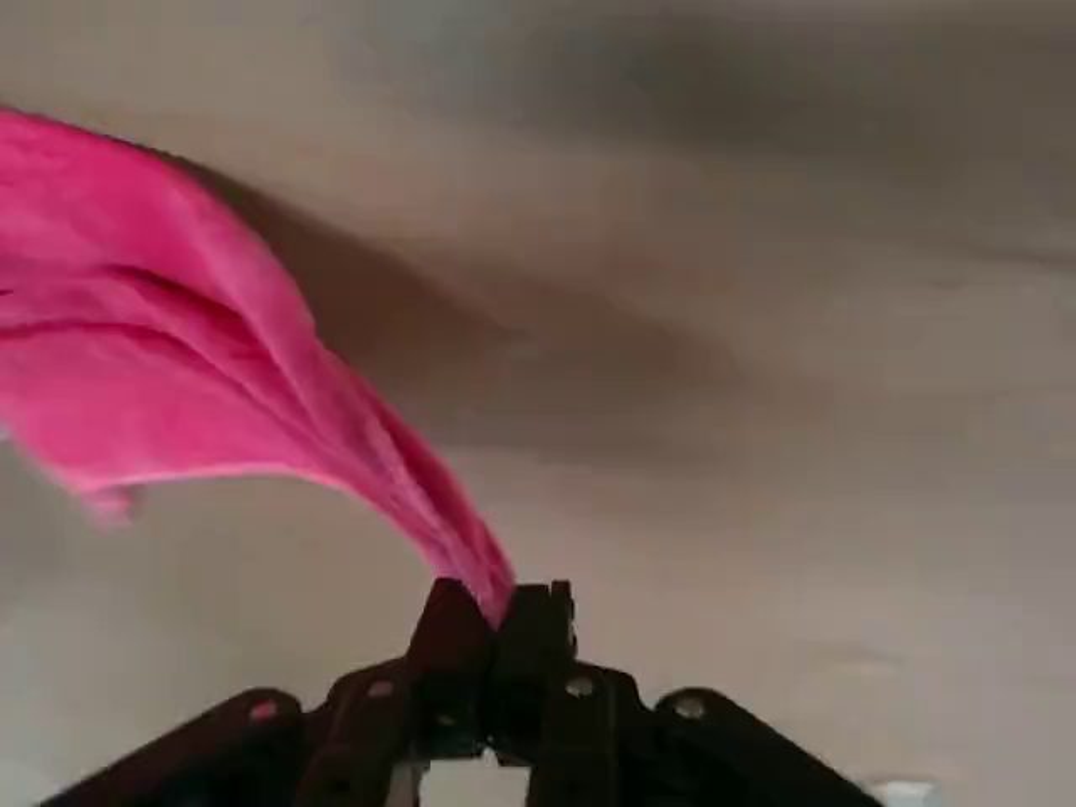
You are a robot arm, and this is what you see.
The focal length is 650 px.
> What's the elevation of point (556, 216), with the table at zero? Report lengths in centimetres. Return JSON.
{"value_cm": 0.0}
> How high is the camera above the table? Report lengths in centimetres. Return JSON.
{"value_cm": 22.2}
